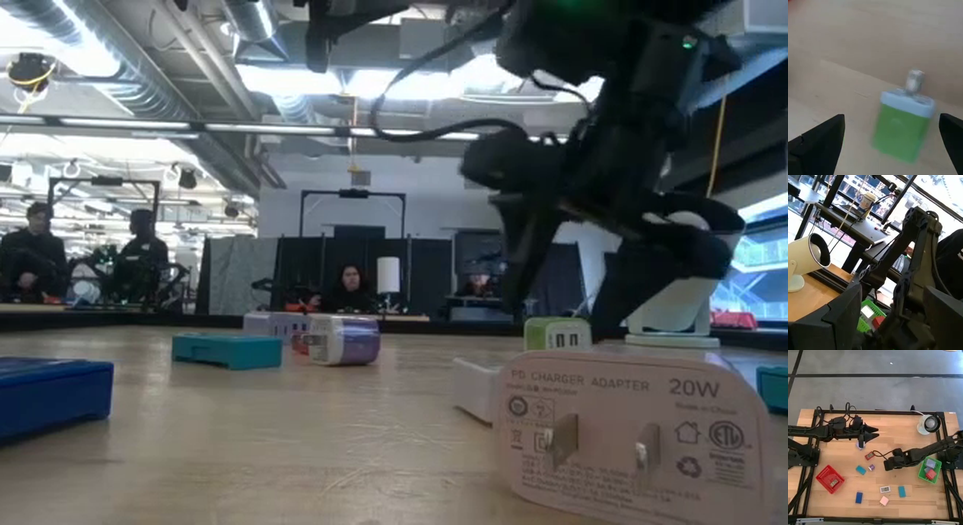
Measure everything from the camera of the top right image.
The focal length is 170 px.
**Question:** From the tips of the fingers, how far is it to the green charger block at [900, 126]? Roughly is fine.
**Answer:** 1 centimeter.

